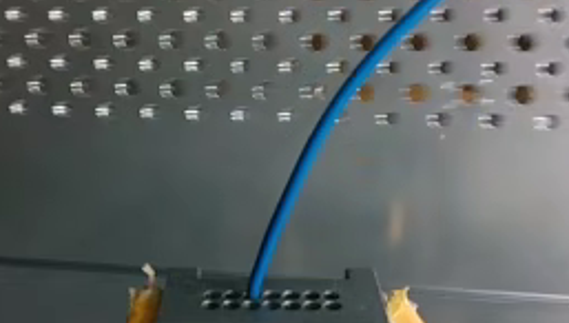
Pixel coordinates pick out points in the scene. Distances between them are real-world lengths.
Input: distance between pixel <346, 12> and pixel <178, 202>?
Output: I get 10.5 centimeters.
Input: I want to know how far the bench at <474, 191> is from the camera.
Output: Somewhere near 26.9 centimeters.
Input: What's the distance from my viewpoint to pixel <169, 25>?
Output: Pixel <169, 25> sits about 28.4 centimeters away.
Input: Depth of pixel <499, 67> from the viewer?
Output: Depth: 26.8 centimeters.
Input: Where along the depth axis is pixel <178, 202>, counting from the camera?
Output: Looks like 28.7 centimeters.
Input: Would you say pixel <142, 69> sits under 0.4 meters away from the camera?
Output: Yes
